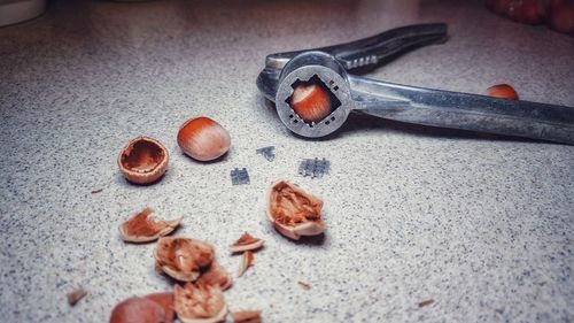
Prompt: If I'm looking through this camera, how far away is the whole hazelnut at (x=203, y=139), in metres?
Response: 0.202

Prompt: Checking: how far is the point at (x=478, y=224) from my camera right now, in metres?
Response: 0.184

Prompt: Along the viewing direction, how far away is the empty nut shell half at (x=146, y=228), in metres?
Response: 0.177

